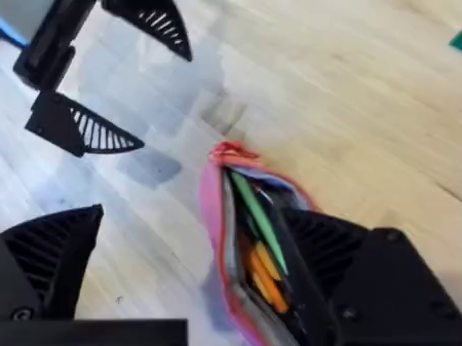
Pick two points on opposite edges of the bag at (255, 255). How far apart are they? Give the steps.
True span ≈ 14.6 cm
Edges: (252, 343), (260, 163)
Span in pixels = √((260 − 252)² + (343 − 163)²) = 180 px
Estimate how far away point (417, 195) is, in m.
0.352
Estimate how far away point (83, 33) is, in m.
0.549
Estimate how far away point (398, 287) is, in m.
0.115
